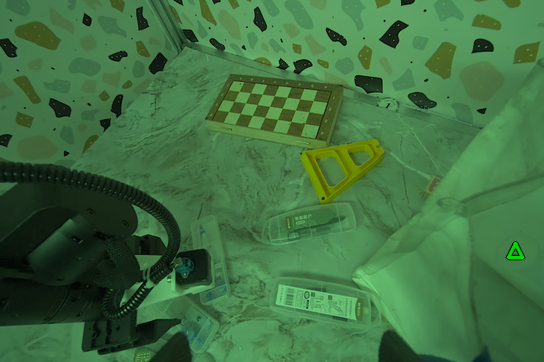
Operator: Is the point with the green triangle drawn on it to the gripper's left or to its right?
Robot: Right.
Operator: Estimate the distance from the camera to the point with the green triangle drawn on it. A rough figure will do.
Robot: 28cm.
